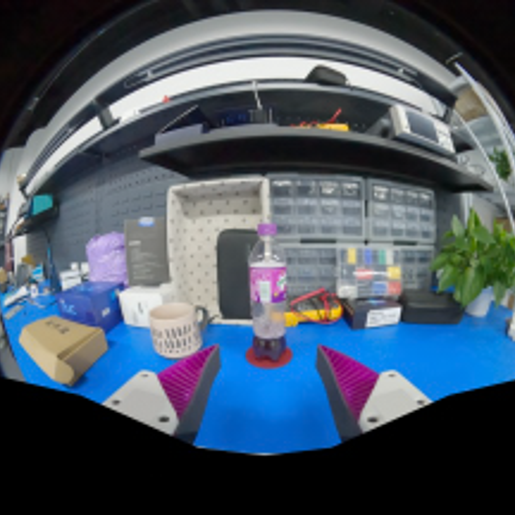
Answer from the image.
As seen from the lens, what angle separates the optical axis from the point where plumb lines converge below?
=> 82°.
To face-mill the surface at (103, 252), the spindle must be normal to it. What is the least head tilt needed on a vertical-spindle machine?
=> 86°.
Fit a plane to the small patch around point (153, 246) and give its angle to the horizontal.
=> 88°.
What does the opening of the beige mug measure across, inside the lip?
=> 0.087m.
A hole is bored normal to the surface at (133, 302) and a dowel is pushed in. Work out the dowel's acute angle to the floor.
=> 4°.
